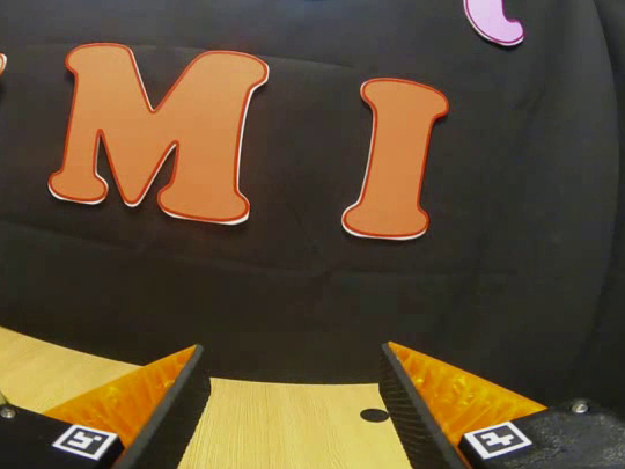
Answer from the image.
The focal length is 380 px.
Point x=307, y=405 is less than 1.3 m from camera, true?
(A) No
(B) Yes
(B) Yes
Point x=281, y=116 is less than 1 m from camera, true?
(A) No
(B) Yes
(B) Yes
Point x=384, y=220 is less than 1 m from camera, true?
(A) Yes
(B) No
(A) Yes
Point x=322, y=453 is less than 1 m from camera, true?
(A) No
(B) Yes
(B) Yes
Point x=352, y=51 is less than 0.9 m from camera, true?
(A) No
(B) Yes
(B) Yes
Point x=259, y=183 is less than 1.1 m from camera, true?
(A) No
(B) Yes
(B) Yes
